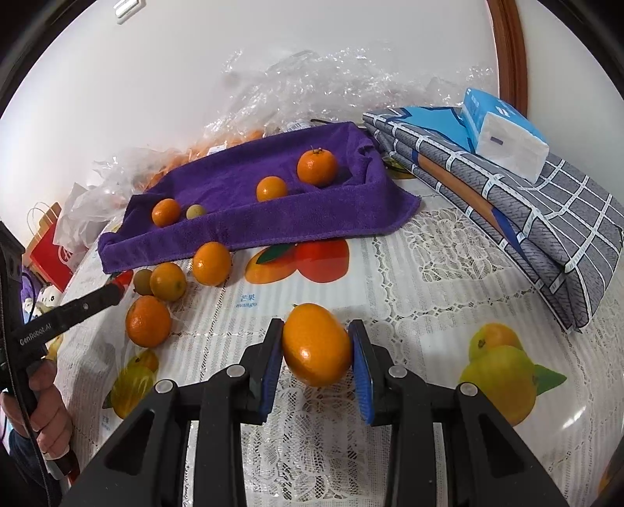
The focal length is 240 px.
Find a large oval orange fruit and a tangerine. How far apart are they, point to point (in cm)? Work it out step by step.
Large oval orange fruit: pixel (315, 342), depth: about 9.3 cm
Tangerine: pixel (317, 166), depth: about 22.4 cm
Offset across the image: about 12.9 cm
Depth offset = 22.4 - 9.3 = 13.1 cm
Total distance = sqrt(offset across the image^2 + depth offset^2) = sqrt(12.9^2 + 13.1^2) = 18.4 cm
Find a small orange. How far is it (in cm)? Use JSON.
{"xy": [148, 319], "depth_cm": 14.1}
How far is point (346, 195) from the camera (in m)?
0.170
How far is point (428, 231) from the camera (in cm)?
17.4
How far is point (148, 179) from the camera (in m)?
0.361
